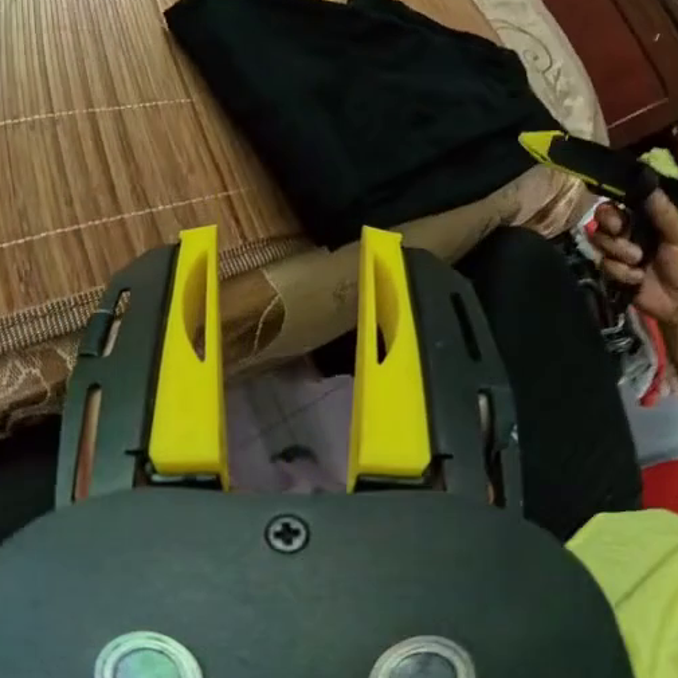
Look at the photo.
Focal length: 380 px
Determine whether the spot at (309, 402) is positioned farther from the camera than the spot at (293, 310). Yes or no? yes
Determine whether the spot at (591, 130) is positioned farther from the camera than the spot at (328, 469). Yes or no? no
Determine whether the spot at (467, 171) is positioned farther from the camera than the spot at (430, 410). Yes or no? yes
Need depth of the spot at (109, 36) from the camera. roughly 16.1 cm
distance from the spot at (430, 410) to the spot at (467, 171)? roughly 32.6 cm
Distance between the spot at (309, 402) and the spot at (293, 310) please roughly 68.7 cm
